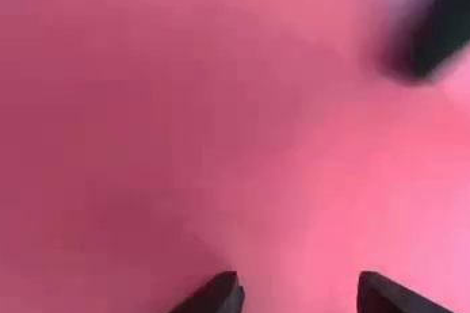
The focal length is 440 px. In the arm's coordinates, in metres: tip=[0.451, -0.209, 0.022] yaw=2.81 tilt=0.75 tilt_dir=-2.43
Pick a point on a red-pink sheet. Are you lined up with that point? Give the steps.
Red-pink sheet: pixel (115, 133)
Spot straight below the gripper: (281, 300)
Error right in the image ≈ -0.047 m
Error up in the image ≈ 0.038 m
Image right, in the arm's axes = (cos(yaw), sin(yaw)) = (cos(2.81), sin(2.81)) = (-0.946, 0.326)
Image up, in the arm's axes = (-sin(yaw), cos(yaw)) = (-0.326, -0.946)
Move = error right × image right + error up × image up = -0.047 × (-0.946, 0.326) + 0.038 × (-0.326, -0.946) = (0.032, -0.051) m
Target = tip + move = (0.451, -0.209) + (0.032, -0.051) = (0.483, -0.260) m
Distance to move = √(0.032² + (-0.051)²) = 0.060 m
Lined up (within 0.02 m)? 0.060 ≥ 0.02, so no
